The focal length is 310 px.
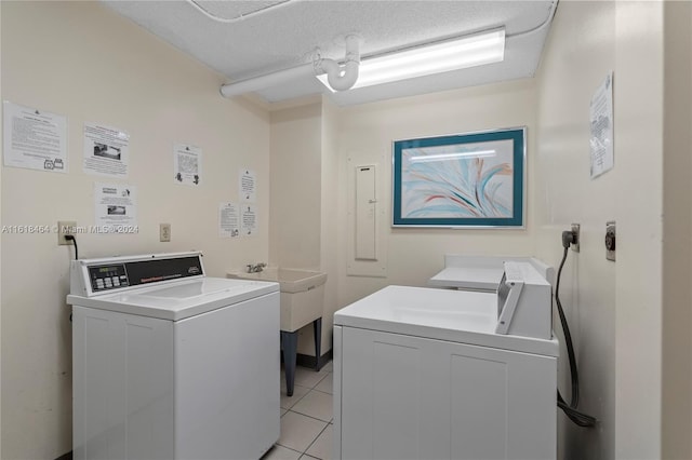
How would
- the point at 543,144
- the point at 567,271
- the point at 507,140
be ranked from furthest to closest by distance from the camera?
the point at 507,140, the point at 543,144, the point at 567,271

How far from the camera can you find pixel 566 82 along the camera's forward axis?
1442mm

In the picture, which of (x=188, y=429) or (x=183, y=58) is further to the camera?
(x=183, y=58)

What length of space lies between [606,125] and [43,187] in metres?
2.30

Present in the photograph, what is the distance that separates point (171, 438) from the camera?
123cm

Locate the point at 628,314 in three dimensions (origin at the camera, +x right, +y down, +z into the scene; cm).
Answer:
(54, 16, 58)

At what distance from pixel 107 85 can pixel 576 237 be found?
249cm

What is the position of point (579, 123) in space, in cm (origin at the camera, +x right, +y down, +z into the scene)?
(95, -44, 125)

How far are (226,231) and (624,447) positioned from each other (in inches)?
99.0

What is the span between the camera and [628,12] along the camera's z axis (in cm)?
58

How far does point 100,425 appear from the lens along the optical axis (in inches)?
55.4

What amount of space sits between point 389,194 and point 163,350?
2181 mm

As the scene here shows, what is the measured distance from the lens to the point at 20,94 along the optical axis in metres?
1.38

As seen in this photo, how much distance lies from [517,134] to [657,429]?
96.6 inches

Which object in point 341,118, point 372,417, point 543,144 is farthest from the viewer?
point 341,118

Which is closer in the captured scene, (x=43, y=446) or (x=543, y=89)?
(x=43, y=446)

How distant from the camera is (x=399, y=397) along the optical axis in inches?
38.2

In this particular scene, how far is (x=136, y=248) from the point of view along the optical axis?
1.87m

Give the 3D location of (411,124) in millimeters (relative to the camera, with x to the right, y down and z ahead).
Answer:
(604, -974, 2822)

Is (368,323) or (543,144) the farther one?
(543,144)

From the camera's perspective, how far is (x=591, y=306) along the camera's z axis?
1.07 meters

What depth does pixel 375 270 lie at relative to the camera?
9.65 ft

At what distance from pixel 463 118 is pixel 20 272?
9.94 ft
